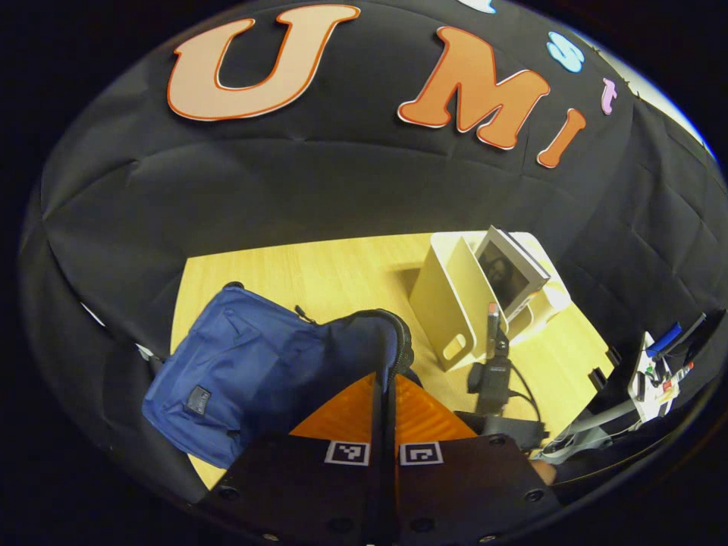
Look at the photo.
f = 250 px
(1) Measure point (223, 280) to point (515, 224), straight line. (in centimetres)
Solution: 103.3
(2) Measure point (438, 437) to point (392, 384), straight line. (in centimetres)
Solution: 5.2
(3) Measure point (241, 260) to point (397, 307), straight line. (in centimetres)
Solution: 42.0
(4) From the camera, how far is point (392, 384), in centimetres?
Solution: 12.1
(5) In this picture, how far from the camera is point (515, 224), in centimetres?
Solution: 83.1
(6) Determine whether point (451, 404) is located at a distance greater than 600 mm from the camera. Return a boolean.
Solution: False
